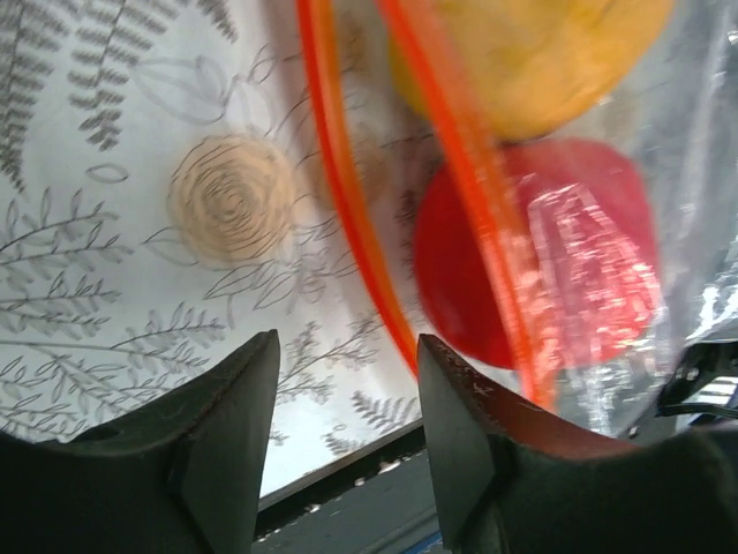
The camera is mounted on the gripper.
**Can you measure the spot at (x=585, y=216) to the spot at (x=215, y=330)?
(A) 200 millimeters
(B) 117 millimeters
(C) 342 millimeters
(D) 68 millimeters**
(B)

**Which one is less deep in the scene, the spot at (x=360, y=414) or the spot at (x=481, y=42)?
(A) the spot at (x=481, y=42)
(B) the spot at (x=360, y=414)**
(A)

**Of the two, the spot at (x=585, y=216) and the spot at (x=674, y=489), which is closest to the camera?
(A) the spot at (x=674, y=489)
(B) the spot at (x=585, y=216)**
(A)

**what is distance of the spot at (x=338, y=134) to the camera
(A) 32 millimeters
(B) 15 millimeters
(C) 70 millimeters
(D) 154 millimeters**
(D)

